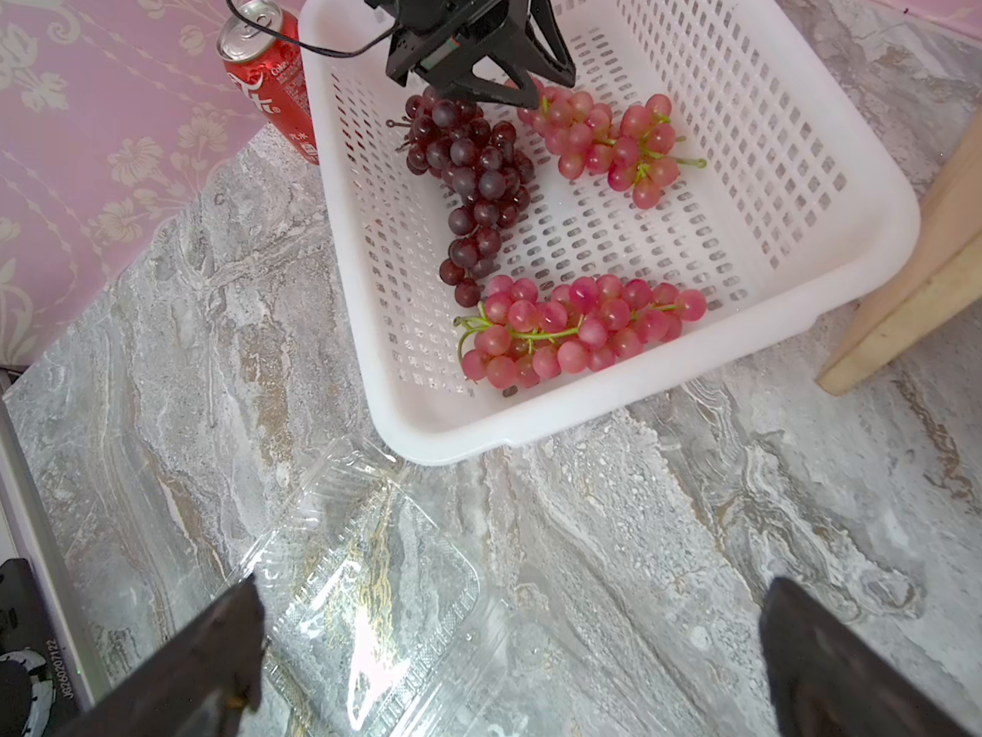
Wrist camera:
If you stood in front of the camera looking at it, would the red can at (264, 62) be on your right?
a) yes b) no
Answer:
a)
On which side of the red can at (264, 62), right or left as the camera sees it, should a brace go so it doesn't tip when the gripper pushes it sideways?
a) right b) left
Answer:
b)
